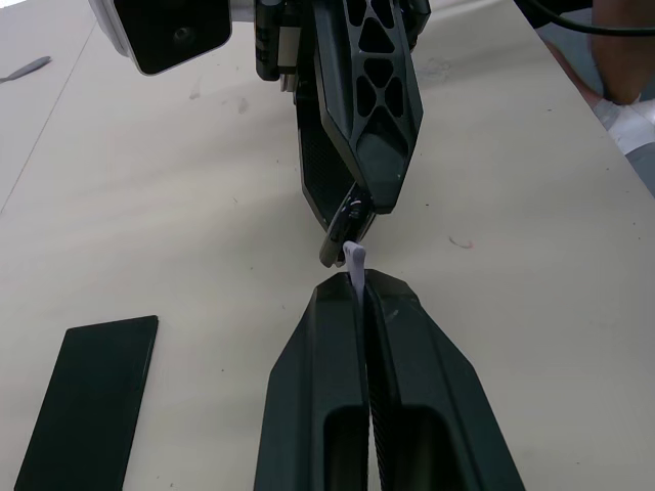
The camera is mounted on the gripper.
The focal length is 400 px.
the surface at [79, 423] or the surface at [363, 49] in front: The surface at [363, 49]
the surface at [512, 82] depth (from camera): 248 mm
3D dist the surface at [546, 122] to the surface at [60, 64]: 496 mm
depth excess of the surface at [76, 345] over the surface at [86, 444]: 35 mm
